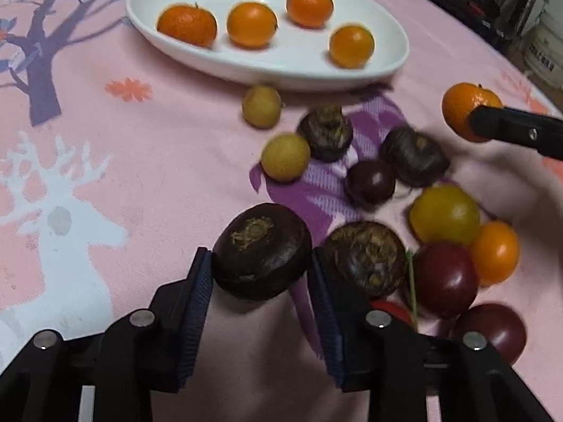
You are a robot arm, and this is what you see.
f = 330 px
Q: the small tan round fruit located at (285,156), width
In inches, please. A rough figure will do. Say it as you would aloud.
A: One inch
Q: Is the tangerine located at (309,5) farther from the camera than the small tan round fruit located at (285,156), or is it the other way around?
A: The tangerine
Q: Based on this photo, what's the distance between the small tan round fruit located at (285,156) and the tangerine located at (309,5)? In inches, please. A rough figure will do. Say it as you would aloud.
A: Seven inches
